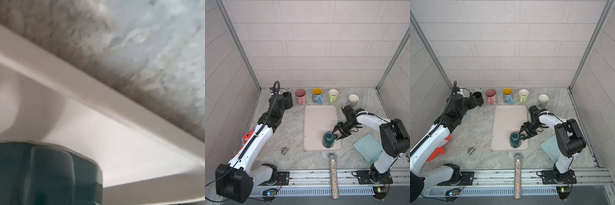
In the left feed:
Checking: how far is the point at 38,123 from my camera right now?
Options: 6 centimeters | 18 centimeters | 4 centimeters | 10 centimeters
10 centimeters
How much distance separates the camera from the point at 25,12?
Options: 3 centimeters | 1 centimeter | 2 centimeters | 6 centimeters
6 centimeters
Estimate the true distance between the point at 121,106 and the point at 3,110.
Options: 3 centimeters | 9 centimeters | 2 centimeters | 5 centimeters
5 centimeters
What's farther from the viewpoint: the point at 3,110 or the point at 90,156?
Options: the point at 3,110 | the point at 90,156
the point at 90,156
Which is closer to where the photo was taken from, the point at 155,191 or the point at 121,106?
Options: the point at 121,106 | the point at 155,191
the point at 121,106
